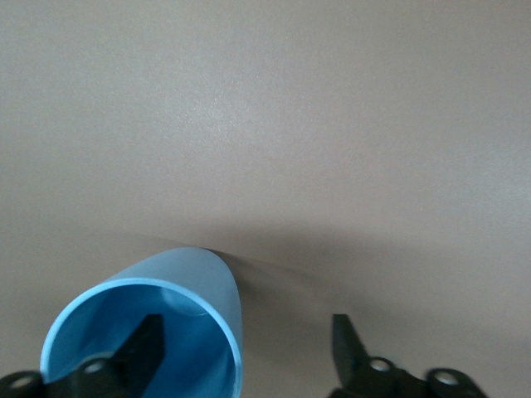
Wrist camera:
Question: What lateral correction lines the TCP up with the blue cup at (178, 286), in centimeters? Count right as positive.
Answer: -2.6

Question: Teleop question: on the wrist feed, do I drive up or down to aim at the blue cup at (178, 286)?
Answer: up

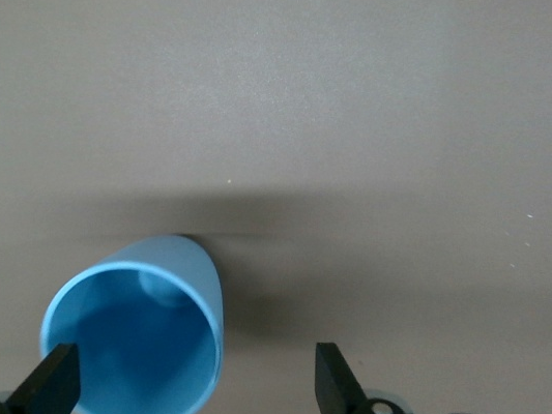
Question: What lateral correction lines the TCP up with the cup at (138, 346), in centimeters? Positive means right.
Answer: -4.0

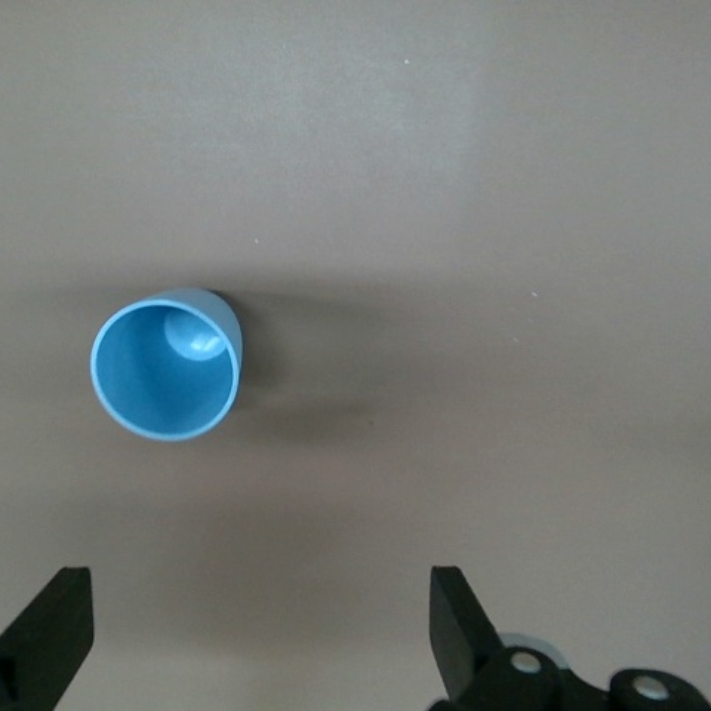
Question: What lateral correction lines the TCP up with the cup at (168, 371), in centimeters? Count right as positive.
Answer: -7.9

